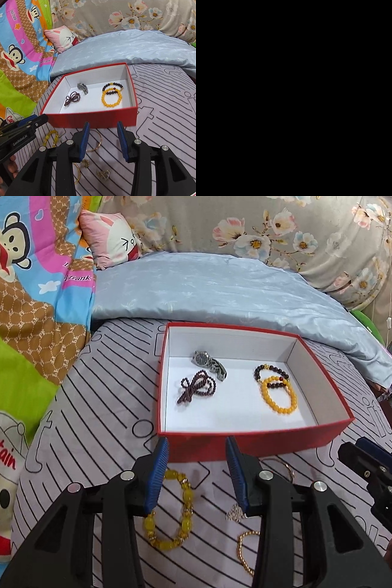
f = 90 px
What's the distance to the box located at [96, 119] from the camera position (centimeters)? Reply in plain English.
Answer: About 17.9 cm from the camera.
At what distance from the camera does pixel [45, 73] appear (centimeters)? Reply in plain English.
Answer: Somewhere near 48.9 cm.
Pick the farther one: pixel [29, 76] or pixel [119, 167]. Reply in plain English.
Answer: Pixel [29, 76], I'd say.
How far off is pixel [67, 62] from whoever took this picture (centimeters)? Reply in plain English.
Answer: About 52.5 cm from the camera.
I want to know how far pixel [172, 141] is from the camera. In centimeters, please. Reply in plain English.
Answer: 13.2 cm.
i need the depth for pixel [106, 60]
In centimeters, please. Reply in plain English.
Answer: Maybe 39.4 cm.
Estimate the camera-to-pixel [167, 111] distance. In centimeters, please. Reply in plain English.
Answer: Pixel [167, 111] sits about 18.3 cm away.
